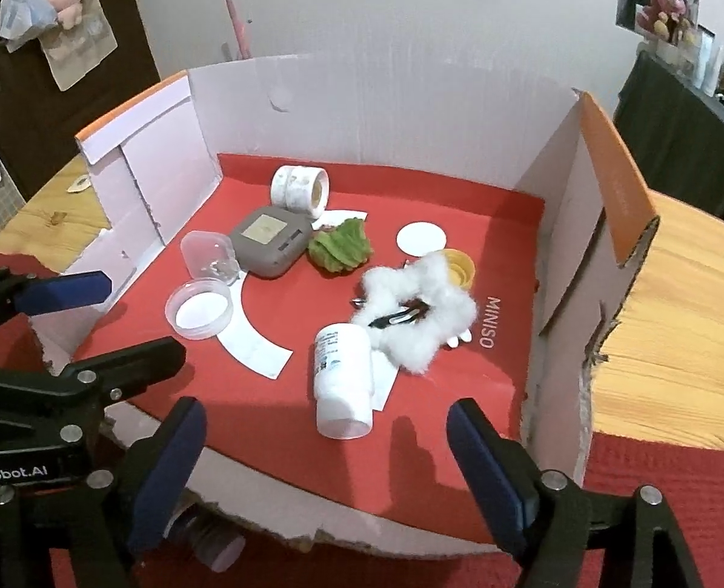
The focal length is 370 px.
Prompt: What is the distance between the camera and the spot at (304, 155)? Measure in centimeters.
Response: The range from the camera to the spot at (304, 155) is 26.4 cm.

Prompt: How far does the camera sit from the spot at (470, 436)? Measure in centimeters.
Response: The z-distance from the camera to the spot at (470, 436) is 9.5 cm.

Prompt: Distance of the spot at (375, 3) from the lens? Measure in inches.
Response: From the lens, the spot at (375, 3) is about 36.1 in away.

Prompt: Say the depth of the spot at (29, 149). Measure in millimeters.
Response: Along the camera's viewing axis, the spot at (29, 149) is 801 mm out.

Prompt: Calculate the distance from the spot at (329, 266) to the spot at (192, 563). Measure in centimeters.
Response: A straight line from the spot at (329, 266) to the spot at (192, 563) would be 17.4 cm long.

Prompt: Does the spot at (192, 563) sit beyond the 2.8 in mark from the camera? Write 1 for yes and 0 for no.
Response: 1

